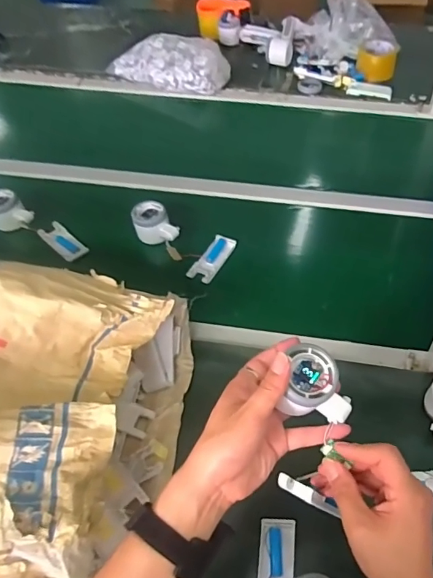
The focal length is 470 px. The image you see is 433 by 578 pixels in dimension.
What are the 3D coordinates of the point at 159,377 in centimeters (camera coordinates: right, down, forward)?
(-7.4, 12.7, 65.6)

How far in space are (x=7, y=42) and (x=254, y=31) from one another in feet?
2.40

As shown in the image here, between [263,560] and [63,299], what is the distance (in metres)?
0.38

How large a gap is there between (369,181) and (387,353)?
31.16 inches

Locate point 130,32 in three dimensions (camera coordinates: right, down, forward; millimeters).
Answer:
(-246, -772, 1597)

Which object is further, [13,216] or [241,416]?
[13,216]

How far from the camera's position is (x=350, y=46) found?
1320mm

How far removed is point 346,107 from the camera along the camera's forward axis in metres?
1.20

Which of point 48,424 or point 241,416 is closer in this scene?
point 241,416

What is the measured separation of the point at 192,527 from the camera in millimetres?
372

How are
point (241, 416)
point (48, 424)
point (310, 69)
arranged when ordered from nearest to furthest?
point (241, 416) < point (48, 424) < point (310, 69)

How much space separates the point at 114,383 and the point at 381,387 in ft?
1.18

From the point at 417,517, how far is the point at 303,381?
0.15 meters

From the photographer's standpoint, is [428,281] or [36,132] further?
[36,132]

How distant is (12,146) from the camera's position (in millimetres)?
1492

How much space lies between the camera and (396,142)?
3.970ft

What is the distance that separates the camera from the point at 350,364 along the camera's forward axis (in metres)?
0.65

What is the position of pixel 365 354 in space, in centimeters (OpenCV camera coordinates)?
(22.0, 9.8, 65.4)

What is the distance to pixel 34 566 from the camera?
0.44 meters

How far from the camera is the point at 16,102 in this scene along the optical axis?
140.1 cm

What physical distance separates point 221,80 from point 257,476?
1.07 meters

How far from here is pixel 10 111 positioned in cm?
140.9

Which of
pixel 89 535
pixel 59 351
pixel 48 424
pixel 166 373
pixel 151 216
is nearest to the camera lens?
pixel 89 535
